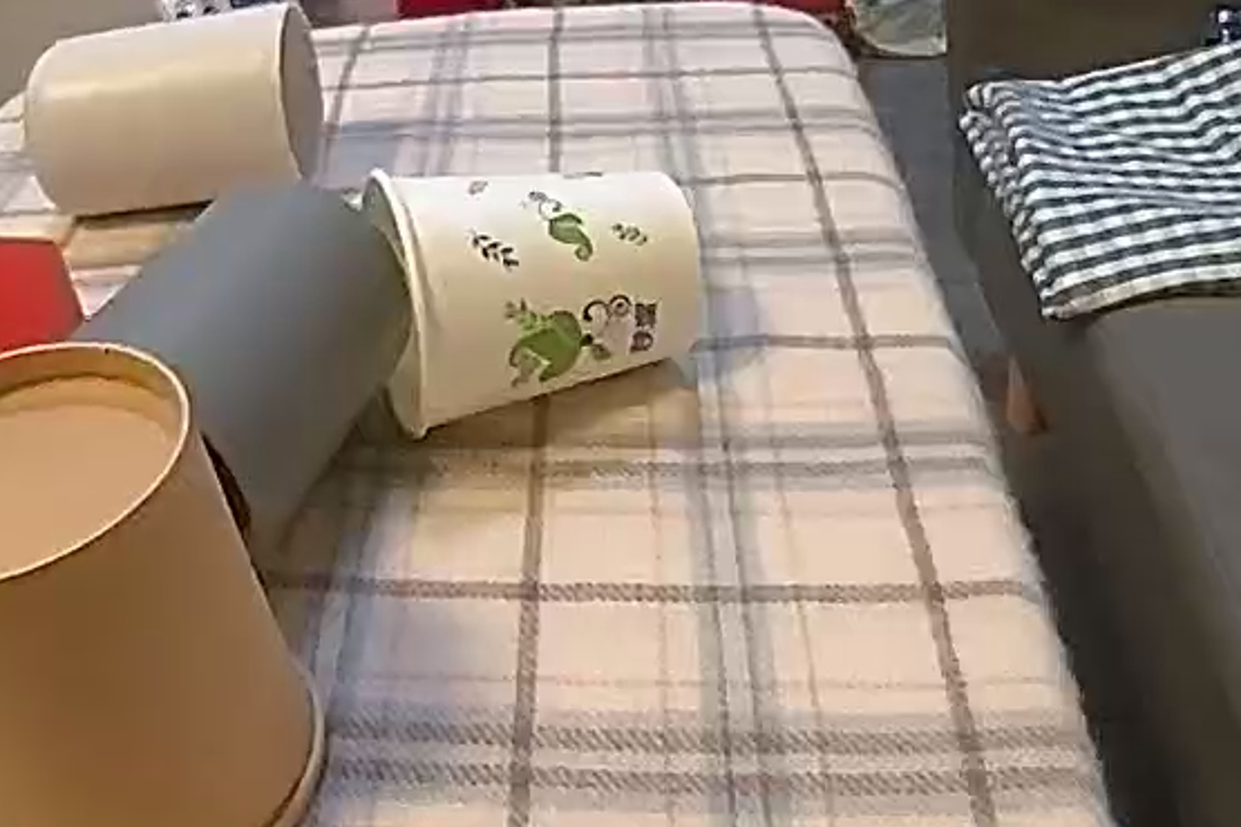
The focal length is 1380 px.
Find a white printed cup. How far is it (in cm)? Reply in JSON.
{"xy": [537, 280], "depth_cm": 34.5}
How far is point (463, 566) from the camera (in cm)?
33.3
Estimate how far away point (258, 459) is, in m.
0.30
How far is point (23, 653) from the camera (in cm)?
21.7
